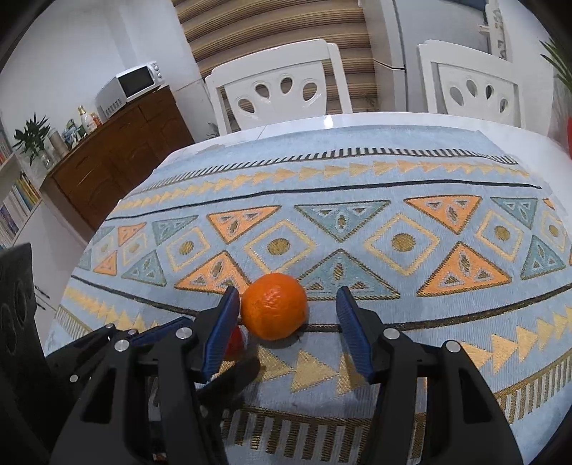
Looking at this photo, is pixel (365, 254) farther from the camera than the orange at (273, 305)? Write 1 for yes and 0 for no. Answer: 1
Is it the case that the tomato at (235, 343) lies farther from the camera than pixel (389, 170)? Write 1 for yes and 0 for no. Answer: 0
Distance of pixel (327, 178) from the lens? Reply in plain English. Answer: The z-distance from the camera to pixel (327, 178) is 21.8 centimeters.
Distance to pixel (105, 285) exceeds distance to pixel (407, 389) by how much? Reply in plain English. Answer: Behind pixel (407, 389), at a greater camera distance, sits pixel (105, 285), by 16.1 centimeters.
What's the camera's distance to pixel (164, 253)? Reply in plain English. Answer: The camera sees pixel (164, 253) at a depth of 21.5 centimeters.
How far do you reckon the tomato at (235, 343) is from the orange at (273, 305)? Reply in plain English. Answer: The direct distance between the tomato at (235, 343) and the orange at (273, 305) works out to 4.1 centimeters.
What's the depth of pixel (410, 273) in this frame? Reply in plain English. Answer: From where the picture was taken, pixel (410, 273) is about 13.6 centimeters away.
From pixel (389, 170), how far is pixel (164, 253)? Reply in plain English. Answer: Pixel (389, 170) and pixel (164, 253) are 25.5 centimeters apart.
